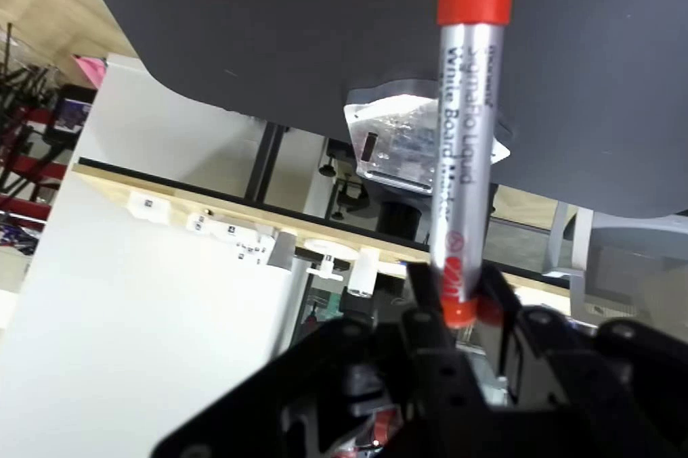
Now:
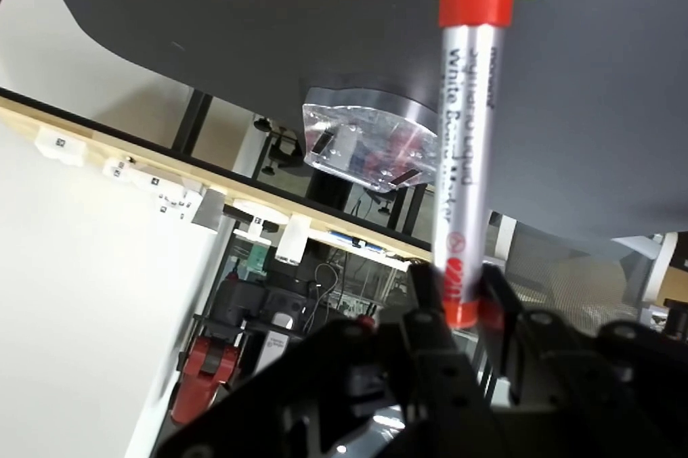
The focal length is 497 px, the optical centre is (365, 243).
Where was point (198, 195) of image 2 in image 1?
[271, 239]
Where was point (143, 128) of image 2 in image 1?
[219, 186]
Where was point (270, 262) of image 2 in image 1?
[345, 302]
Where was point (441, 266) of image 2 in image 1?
moved
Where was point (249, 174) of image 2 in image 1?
[318, 217]
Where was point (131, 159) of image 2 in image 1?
[209, 212]
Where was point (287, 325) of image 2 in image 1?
hidden
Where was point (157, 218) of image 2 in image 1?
[236, 265]
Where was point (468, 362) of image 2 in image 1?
on the gripper
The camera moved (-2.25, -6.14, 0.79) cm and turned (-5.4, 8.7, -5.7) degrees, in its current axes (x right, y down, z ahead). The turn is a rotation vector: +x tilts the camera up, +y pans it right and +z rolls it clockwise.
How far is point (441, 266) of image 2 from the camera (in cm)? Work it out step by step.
Same point in image 1: it moved, so can't triangulate
Estimated depth ≈ 15.5 cm
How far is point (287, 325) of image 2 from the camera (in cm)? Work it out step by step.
Same point in image 1: hidden, so can't triangulate
Estimated depth ≈ 237.1 cm
